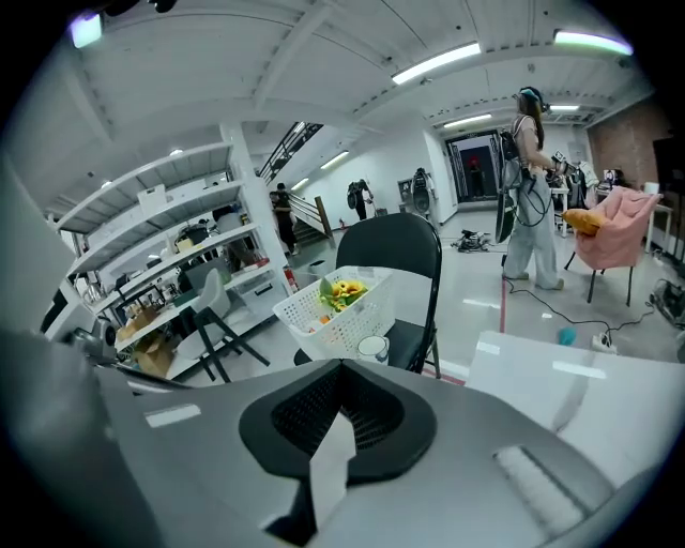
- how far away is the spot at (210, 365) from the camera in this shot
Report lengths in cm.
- 120.5 cm
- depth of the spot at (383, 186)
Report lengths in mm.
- 4025 mm
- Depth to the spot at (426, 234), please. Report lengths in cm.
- 41.9 cm
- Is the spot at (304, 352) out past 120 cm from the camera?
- no
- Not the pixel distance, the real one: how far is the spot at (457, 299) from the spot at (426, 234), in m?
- 1.058 m
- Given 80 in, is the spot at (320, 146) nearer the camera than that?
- no
